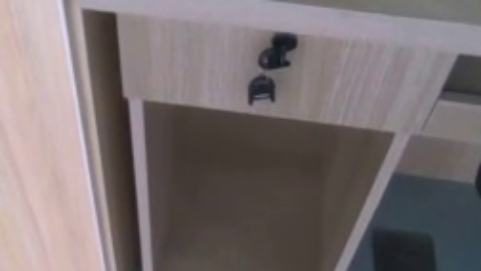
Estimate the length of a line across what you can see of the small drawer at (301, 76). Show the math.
Real size ≈ 29.2 cm
Edges: (122, 57), (437, 92)
Size in the image = sqrt((437 - 122)^2 + (92 - 57)^2) = 317 px
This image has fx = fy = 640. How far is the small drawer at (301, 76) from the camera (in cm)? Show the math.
Distance = focal length * real size / size in the image = 640 * 29.2 / 317 = 59.0 cm
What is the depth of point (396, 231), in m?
1.23
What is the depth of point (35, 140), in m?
0.71
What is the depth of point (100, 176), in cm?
77.2
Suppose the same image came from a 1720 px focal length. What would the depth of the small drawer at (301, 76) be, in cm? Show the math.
Distance = focal length * real size / size in the image = 1720 * 29.2 / 317 = 158.4 cm
